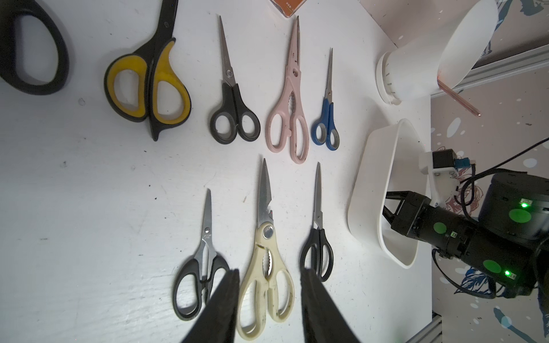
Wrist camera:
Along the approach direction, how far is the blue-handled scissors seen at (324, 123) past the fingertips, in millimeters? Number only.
251
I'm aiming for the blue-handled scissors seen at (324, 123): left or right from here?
right
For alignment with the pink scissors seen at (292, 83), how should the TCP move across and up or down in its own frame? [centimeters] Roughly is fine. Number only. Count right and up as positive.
+3, +6
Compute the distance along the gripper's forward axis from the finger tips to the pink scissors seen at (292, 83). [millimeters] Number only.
236
